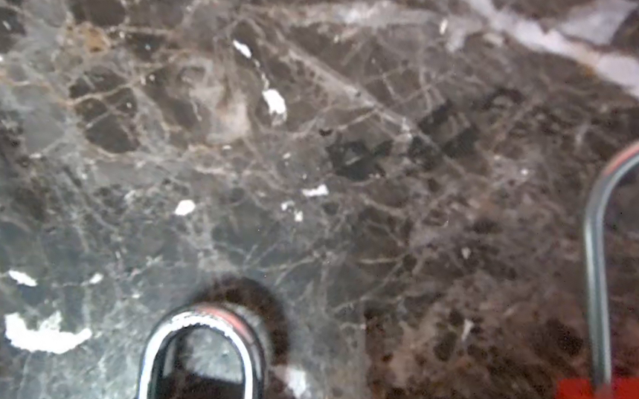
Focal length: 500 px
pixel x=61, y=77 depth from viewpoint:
0.12 metres
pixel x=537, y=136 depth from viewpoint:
0.10 metres
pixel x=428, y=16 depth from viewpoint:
0.10 metres
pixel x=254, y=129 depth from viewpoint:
0.11 metres
